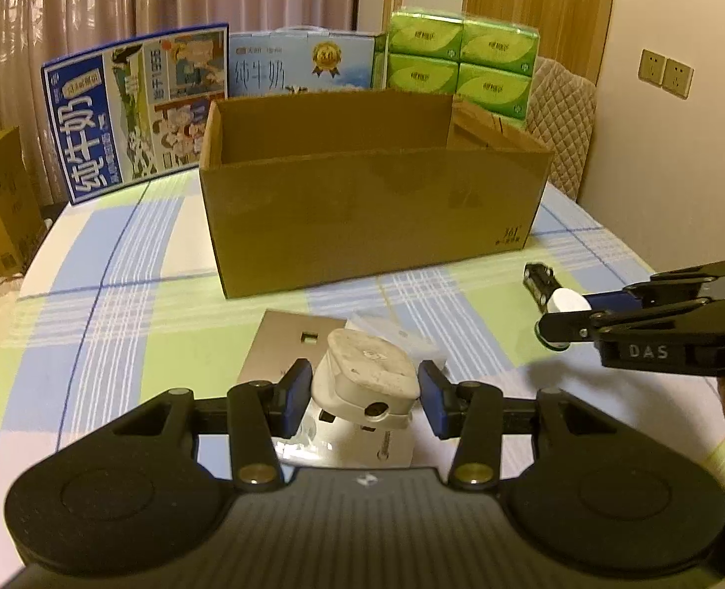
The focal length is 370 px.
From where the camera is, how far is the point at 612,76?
2.409ft

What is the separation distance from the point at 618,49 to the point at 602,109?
0.654ft

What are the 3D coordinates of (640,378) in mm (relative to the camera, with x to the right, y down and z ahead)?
(260, 82, 269)

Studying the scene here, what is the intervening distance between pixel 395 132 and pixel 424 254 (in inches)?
8.69

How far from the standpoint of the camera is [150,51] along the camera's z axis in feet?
1.172

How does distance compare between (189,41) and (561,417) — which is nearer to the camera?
(561,417)

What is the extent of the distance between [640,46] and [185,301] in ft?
3.801

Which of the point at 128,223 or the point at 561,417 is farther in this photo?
the point at 128,223

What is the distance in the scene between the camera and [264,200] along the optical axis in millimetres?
264

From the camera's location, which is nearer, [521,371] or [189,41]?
[521,371]

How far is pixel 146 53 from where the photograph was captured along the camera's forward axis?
1.169ft

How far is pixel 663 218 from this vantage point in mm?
714

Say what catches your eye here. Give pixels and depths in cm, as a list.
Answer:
- grubby white plug (371,375): 14.0 cm
- silver switch plate (282,350): 27.5 cm

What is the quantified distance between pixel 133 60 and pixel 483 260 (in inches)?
20.51

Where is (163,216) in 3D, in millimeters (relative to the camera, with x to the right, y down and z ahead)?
(-255, -97, 416)

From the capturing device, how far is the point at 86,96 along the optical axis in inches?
13.34

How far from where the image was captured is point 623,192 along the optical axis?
32.55 inches

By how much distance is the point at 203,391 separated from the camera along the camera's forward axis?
0.248 metres
